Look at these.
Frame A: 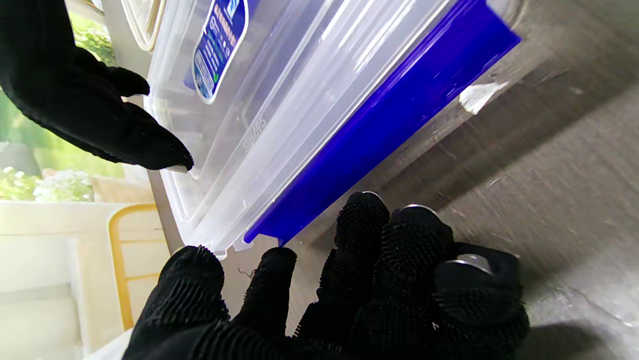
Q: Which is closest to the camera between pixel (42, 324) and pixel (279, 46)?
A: Pixel (279, 46)
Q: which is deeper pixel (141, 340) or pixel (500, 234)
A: Pixel (500, 234)
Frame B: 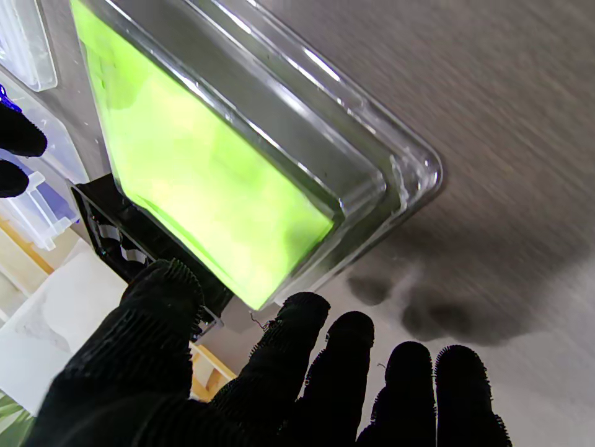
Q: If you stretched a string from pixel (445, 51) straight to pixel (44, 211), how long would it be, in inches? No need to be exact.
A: 13 inches
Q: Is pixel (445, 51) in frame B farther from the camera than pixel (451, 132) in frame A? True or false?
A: False
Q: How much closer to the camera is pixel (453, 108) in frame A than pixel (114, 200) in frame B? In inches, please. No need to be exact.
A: 5 inches
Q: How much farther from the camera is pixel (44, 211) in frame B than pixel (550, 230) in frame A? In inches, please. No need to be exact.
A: 8 inches
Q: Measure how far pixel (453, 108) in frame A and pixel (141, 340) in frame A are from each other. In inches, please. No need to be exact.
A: 6 inches
